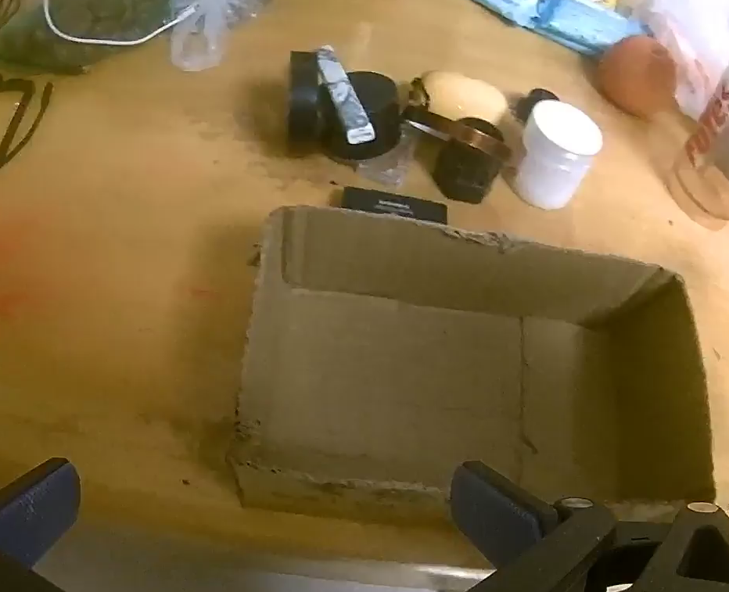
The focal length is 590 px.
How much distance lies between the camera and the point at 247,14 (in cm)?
49.0

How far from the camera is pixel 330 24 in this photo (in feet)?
1.655

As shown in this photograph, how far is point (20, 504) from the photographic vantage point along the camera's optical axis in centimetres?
9.4

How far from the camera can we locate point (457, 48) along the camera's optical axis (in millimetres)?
513

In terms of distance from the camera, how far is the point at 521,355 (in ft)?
1.116

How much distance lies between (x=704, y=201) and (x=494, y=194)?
195mm

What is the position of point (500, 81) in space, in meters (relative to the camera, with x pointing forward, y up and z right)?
(0.493, 0.192, 0.127)

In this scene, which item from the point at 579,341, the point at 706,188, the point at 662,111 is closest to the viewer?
the point at 579,341

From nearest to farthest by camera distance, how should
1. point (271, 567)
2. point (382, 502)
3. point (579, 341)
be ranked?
1. point (382, 502)
2. point (271, 567)
3. point (579, 341)

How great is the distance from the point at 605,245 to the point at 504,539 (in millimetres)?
345

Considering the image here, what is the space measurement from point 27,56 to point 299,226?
324mm

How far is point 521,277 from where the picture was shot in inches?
12.54

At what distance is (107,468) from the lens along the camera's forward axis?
272 mm

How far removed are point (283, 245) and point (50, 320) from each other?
14.9 cm

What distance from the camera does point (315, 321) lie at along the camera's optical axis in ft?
1.082

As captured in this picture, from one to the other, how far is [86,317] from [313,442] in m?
0.152

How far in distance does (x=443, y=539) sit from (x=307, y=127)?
25.5 centimetres

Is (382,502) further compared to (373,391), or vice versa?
(373,391)

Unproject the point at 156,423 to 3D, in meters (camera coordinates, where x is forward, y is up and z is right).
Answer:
(0.289, -0.067, -0.109)

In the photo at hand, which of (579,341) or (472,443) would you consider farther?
(579,341)

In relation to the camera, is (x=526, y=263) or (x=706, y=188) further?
(x=706, y=188)

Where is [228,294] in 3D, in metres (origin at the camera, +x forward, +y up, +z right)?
(0.337, 0.001, -0.080)

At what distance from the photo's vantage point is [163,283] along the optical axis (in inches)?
13.17
